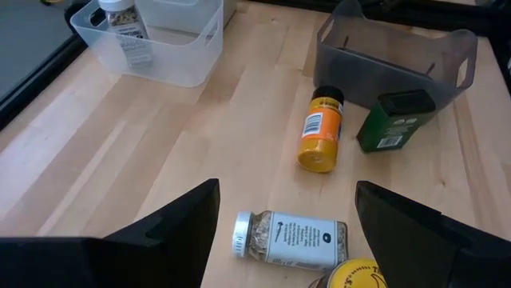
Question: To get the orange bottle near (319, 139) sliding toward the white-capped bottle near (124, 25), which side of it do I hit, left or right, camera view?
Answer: right

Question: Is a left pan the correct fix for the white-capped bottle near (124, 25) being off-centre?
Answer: yes

